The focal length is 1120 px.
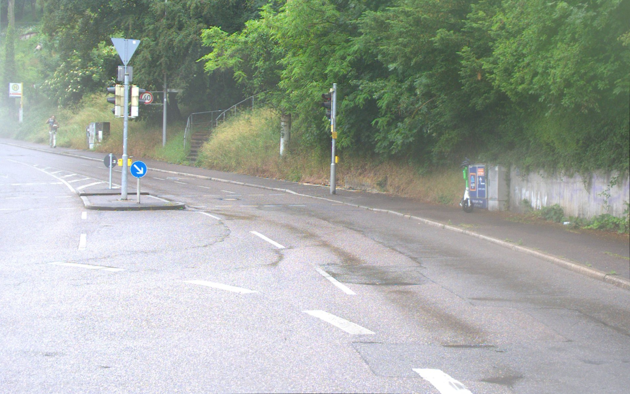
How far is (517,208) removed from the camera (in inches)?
1047

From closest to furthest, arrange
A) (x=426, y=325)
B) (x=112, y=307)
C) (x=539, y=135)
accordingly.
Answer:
(x=426, y=325) < (x=112, y=307) < (x=539, y=135)

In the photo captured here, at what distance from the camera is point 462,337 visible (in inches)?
403

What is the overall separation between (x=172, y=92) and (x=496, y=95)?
31.2 meters

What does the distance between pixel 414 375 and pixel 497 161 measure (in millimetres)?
19725

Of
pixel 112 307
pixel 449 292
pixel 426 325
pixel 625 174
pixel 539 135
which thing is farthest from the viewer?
pixel 539 135

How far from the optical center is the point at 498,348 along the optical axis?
9.73 metres

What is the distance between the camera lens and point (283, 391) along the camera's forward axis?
7.69 meters

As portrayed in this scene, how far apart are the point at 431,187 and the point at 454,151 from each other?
130 centimetres

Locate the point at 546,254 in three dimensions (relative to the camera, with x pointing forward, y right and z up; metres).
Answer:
(17.44, 3.63, -0.94)

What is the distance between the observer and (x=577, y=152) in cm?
2265

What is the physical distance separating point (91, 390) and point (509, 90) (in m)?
17.3

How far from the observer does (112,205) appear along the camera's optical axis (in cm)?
2751

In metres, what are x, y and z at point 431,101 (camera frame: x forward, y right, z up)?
(30.74, 3.26, 2.49)

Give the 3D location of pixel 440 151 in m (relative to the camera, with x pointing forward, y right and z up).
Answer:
(33.16, 3.77, 1.20)

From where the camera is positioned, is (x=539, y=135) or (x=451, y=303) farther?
(x=539, y=135)

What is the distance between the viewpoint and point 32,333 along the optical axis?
10188 mm

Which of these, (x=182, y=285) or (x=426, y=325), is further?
(x=182, y=285)

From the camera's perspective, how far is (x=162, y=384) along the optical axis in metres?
7.92

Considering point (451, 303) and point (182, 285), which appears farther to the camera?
point (182, 285)

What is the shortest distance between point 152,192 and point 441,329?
23.3 m

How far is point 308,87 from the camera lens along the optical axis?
37.6 m

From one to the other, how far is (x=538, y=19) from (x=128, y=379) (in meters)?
15.7
